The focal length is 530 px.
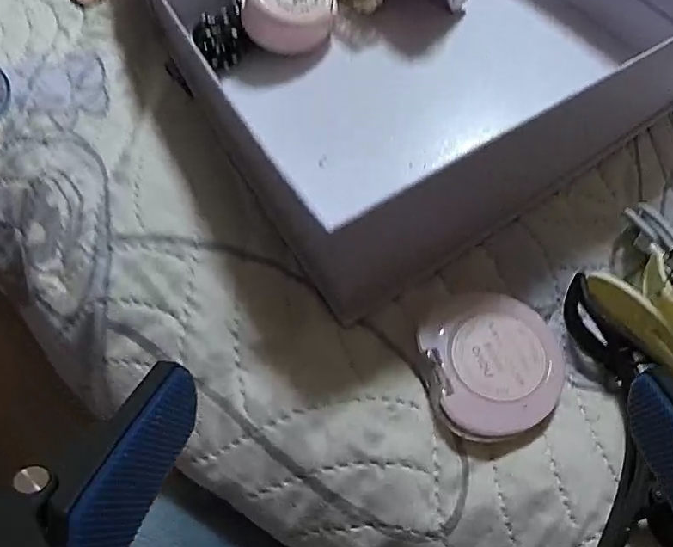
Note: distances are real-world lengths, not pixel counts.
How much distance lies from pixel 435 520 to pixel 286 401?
6.2 centimetres

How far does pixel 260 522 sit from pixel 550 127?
0.562ft

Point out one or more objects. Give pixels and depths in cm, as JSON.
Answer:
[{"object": "pink round case", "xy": [290, 8], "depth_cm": 24.0}, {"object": "pink compact", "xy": [501, 365], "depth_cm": 17.2}, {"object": "open lilac box", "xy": [600, 115], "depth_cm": 18.2}]

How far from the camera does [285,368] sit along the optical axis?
179mm

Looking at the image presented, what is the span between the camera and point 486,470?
0.160 metres

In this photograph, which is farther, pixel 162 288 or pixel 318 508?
pixel 162 288

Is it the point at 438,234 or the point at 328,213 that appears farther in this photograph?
the point at 328,213

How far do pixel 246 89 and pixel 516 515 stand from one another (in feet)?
0.731

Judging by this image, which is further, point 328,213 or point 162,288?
point 328,213

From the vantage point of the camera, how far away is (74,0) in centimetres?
29.5

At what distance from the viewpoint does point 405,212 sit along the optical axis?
0.156 m

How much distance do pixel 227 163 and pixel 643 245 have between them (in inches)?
7.19

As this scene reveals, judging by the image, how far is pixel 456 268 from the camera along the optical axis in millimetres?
199

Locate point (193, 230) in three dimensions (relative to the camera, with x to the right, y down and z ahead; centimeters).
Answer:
(-5.6, -1.6, 20.1)

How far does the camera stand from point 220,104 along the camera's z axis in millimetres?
188

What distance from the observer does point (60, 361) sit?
201mm

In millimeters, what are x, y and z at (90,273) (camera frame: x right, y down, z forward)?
(-97, 2, 193)

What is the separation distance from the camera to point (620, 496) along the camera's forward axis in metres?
0.144
